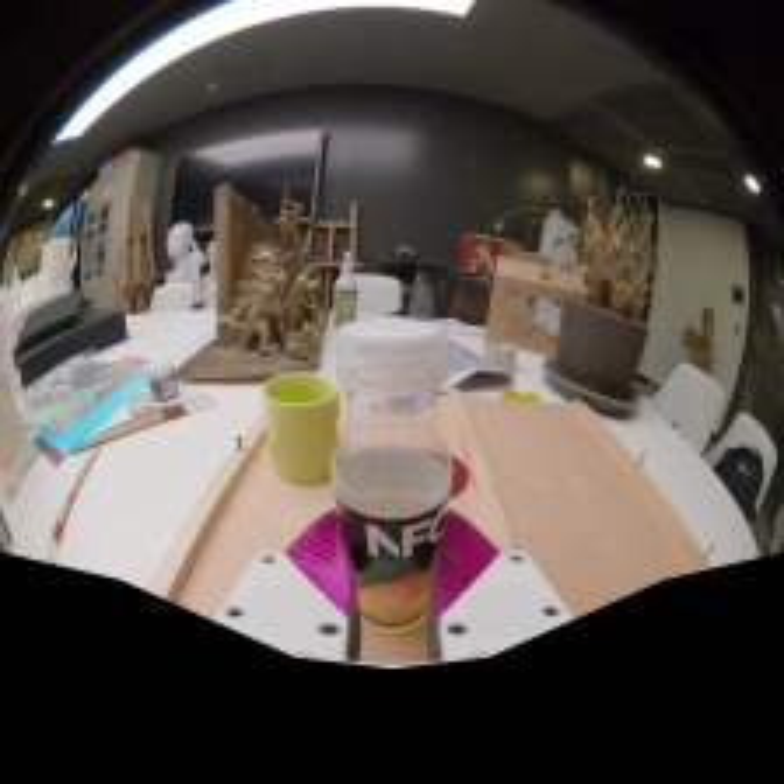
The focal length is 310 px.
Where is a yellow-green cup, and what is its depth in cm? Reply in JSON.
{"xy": [306, 425], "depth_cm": 27.3}
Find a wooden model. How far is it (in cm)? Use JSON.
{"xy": [271, 281], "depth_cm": 52.7}
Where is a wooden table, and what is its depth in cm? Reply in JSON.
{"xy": [579, 491], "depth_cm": 31.6}
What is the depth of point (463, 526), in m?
0.12
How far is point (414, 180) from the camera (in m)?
2.08
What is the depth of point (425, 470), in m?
0.10
